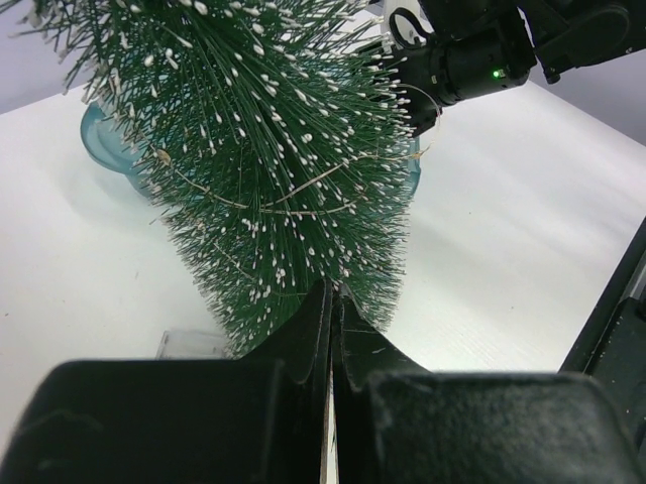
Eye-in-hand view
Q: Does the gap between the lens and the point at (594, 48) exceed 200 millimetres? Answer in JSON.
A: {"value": true}
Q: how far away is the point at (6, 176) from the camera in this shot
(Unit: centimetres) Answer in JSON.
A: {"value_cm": 45.9}
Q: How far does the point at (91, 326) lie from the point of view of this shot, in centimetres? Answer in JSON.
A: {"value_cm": 37.6}
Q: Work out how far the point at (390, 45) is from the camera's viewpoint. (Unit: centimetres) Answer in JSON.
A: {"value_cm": 36.5}
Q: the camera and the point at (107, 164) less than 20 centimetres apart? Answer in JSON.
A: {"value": false}
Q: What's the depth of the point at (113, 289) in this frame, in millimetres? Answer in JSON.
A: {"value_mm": 399}
